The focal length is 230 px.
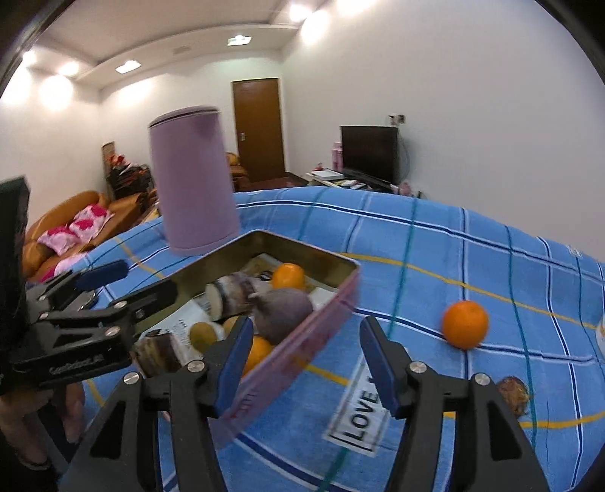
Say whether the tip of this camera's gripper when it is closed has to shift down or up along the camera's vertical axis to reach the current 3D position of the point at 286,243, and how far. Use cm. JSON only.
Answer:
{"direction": "up", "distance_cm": 5.6}

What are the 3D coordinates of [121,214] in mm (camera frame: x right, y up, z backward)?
(-2255, 575, -2160)

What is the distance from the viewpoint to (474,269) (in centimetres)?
23.5

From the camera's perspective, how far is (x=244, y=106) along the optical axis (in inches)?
134.05

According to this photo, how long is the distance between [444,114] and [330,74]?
1.653m

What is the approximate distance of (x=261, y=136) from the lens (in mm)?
3786

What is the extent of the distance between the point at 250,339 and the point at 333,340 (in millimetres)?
106

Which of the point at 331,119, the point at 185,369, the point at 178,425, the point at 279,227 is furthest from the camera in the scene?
the point at 331,119

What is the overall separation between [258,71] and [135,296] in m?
4.700

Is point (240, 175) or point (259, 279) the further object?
point (240, 175)

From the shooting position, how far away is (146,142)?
303.8 cm

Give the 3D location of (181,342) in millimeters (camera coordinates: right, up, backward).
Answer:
(-119, -79, -191)

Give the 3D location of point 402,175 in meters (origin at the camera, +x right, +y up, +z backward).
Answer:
(0.760, 0.663, -1.620)

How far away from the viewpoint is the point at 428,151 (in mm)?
1303

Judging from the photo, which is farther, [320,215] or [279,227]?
[279,227]

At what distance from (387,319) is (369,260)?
8.9 cm

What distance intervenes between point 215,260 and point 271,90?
14.663 ft

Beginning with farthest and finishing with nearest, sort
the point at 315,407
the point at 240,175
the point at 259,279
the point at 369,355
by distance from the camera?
the point at 240,175 > the point at 259,279 > the point at 315,407 > the point at 369,355

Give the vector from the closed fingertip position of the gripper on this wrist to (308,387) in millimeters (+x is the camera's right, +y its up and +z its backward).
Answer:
(1, -59, -27)

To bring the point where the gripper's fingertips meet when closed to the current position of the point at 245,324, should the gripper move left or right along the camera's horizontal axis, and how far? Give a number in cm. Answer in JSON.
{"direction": "left", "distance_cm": 3.0}

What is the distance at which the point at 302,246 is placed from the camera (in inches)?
9.92

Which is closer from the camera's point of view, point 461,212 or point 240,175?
point 461,212

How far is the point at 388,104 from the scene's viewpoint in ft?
4.847

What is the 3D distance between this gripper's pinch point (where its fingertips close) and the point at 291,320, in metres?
0.039

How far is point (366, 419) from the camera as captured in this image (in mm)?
128

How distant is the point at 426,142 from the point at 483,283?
1.490 meters

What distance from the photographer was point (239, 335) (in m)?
0.099
